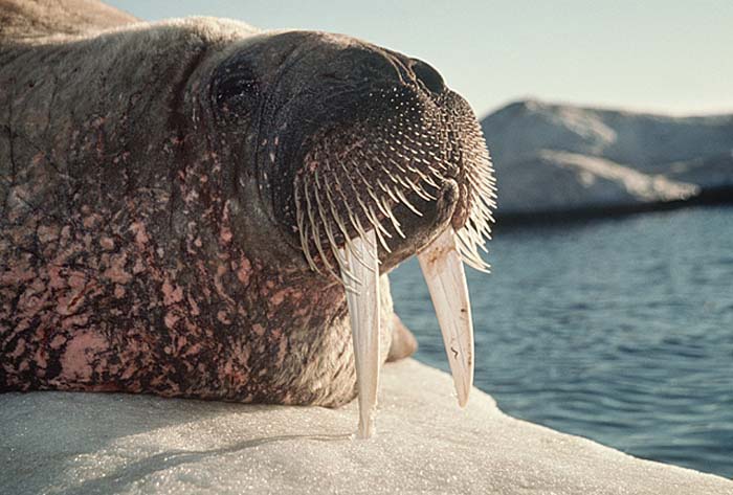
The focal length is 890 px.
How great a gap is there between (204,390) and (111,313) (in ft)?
1.48

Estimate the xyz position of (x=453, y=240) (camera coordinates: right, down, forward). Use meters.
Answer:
(0.32, -0.03, 3.24)

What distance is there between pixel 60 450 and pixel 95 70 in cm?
160

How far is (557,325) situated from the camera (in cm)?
1159

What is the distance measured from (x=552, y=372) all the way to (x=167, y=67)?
5.63 meters

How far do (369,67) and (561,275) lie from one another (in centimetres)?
1563

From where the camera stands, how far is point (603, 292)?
14.9 m

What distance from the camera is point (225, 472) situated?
8.42 ft

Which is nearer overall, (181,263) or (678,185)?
(181,263)

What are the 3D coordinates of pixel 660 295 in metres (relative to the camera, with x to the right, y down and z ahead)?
(4.54, 0.75, 13.83)

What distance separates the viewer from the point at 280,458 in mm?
2707

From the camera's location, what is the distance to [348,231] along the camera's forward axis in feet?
10.0

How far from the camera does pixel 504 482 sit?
274 centimetres

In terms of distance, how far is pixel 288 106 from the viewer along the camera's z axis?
3.17 m

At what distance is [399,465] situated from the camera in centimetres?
279

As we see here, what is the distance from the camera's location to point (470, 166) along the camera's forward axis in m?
3.14

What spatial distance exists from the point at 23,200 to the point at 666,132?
47.0m

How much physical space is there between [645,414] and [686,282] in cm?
956

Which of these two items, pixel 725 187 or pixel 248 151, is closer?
pixel 248 151

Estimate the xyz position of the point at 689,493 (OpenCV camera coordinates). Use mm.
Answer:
(1050, 800, 2906)
